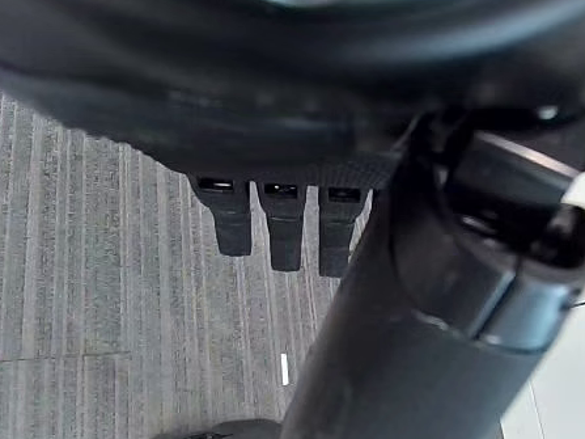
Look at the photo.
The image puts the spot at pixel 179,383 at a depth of 575mm.
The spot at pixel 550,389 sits 653mm from the camera.
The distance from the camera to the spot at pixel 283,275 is 666mm.
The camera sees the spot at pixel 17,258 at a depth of 609mm.
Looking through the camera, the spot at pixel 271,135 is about 65mm away.
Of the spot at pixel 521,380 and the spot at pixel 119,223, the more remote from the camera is the spot at pixel 119,223.
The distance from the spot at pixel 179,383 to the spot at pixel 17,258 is 284mm.
